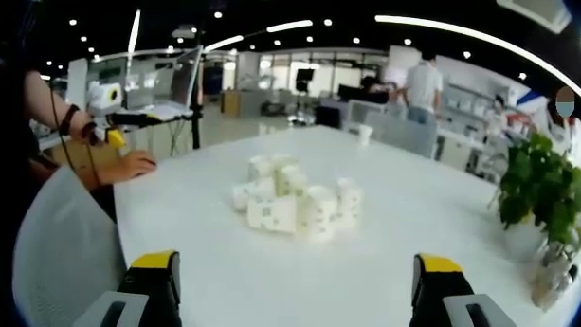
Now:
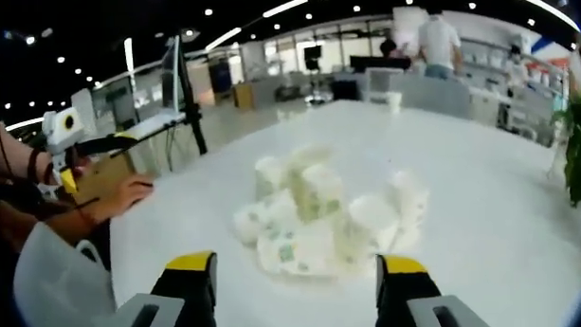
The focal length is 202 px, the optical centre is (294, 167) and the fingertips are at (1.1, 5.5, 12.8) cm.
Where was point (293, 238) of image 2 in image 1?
[272, 203]
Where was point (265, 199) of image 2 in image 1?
[255, 181]
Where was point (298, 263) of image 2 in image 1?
[273, 218]
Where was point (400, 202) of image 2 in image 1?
[341, 194]
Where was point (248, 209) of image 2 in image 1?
[243, 186]
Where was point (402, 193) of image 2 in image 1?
[342, 189]
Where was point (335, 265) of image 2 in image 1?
[295, 226]
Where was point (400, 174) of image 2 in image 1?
[345, 180]
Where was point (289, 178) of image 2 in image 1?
[273, 171]
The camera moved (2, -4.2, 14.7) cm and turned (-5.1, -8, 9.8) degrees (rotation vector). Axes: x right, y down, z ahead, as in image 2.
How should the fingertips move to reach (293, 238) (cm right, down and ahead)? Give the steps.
In image 1: (272, 203)
Lens distortion: small
Corrected for the turn = (272, 203) rotated by (5.1, 8, -9.8) degrees = (305, 185)
Disparity in y = 185 - 238 = -53 px
Pixels from centre = 185 - 167 = 18 px
Depth = (focal length * move down - pixels from centre * move ahead) / disparity = (202 * (-4.2) - 18 * 14.7) / (-53) = (-848.4 - 264.6) / (-53) = -1113 / (-53) = 21.0 cm
Right of the camera ~ -0.1 cm
Down from the camera ~ 7.6 cm
From the fingertips = (right, down, depth) - fingertips = (-0.1, 7.6, 21.0) - (1.1, 5.5, 12.8) = (-1.2, 2.1, 8.2) cm
Between the fingers? no
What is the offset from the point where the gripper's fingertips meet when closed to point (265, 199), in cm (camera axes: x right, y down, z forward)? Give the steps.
In image 1: (255, 181)
Lens distortion: small
Corrected for the turn = (255, 181) rotated by (5.1, 8, -9.8) degrees = (285, 167)
Disparity in y = 167 - 199 = -32 px
Pixels from centre = 167 - 167 = 0 px
Depth = (focal length * move down - pixels from centre * move ahead) / disparity = (202 * (-4.2) - 0 * 14.7) / (-32) = (-848.4 - 0) / (-32) = -848.4 / (-32) = 26.5 cm
Right of the camera = (x - centre x) * depth / focal length = (265 - 294) * 26.5 / 202 = -3.8 cm
Down from the camera = (y - centre y) * depth / focal length = (199 - 167) * 26.5 / 202 = 4.2 cm
From the fingertips = (right, down, depth) - fingertips = (-3.8, 4.2, 26.5) - (1.1, 5.5, 12.8) = (-4.9, -1.3, 13.7) cm
Between the fingers? no
